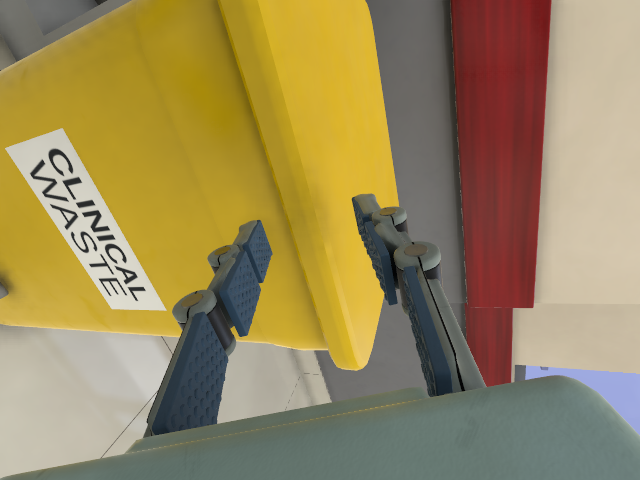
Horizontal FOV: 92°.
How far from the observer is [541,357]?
1.04 meters

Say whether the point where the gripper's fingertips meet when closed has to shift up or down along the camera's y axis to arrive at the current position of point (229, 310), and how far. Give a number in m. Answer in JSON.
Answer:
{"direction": "down", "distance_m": 0.028}

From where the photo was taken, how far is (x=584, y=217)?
606 mm

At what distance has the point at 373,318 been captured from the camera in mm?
310

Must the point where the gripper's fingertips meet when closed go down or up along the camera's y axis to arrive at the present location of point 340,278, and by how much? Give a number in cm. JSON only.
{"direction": "down", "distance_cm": 2.8}

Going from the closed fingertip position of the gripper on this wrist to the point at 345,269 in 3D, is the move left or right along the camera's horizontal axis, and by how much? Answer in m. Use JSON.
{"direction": "right", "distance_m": 0.025}

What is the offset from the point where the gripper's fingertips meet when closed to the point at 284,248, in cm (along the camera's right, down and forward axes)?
(-2.2, 0.6, 7.1)

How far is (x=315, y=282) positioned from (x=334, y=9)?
22.7cm

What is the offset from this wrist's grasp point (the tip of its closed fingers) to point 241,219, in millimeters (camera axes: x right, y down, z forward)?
(-55, -16, 70)

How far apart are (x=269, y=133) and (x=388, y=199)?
11.15 inches

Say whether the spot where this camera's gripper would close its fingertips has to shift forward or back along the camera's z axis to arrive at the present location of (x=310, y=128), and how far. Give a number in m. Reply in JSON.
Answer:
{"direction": "forward", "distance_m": 0.025}

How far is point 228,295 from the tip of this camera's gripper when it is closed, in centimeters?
6.1

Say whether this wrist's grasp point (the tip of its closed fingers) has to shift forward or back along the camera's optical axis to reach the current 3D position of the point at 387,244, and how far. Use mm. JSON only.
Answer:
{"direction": "back", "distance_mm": 45}

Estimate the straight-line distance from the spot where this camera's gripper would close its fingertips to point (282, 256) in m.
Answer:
0.08

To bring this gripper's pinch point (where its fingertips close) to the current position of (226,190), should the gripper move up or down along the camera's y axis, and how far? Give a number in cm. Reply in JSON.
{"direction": "up", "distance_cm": 3.7}

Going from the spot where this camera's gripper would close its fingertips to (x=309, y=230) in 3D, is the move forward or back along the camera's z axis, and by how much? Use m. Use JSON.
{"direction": "forward", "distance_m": 0.034}

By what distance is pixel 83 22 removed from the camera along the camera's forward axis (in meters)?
0.49

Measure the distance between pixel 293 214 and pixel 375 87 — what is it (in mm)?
285

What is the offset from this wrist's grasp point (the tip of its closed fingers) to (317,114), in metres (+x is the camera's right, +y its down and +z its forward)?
(0.004, -0.085, 0.038)

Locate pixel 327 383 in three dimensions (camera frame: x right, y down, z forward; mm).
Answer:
(36, 679, 1473)
